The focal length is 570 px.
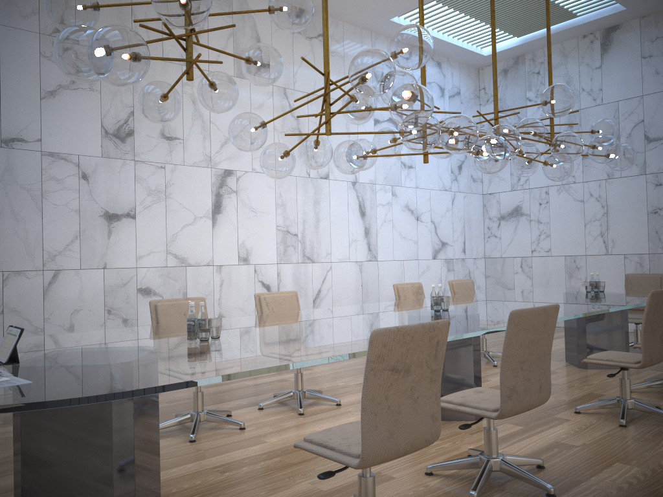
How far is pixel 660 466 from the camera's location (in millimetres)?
3397

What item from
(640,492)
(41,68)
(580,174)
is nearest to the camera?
(640,492)

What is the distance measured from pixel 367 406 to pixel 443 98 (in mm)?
9159

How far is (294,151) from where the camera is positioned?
825 centimetres

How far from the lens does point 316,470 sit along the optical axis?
347 cm

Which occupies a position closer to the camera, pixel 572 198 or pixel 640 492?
pixel 640 492

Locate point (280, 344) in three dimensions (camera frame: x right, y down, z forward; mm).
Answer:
(-270, 504, 3010)

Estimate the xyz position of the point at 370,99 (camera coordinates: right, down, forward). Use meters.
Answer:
(0.31, -1.16, 4.49)

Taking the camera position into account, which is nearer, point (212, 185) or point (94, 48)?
point (94, 48)

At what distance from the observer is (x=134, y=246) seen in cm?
665

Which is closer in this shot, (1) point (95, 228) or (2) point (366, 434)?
(2) point (366, 434)

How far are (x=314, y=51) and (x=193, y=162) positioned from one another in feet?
9.01

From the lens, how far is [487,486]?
3158 mm

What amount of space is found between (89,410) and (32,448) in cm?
31

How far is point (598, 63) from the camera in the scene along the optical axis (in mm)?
9581

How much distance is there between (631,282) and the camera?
768cm

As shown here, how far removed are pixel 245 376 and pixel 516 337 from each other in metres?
1.46

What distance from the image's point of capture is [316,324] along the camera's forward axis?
3927mm

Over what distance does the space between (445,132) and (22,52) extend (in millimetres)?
4598

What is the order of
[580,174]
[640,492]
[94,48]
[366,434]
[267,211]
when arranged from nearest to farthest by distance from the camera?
1. [366,434]
2. [94,48]
3. [640,492]
4. [267,211]
5. [580,174]

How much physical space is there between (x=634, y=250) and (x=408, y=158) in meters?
3.93

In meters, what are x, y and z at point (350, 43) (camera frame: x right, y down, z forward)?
(0.30, -3.24, 9.06)

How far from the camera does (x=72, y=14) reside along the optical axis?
10.3 feet
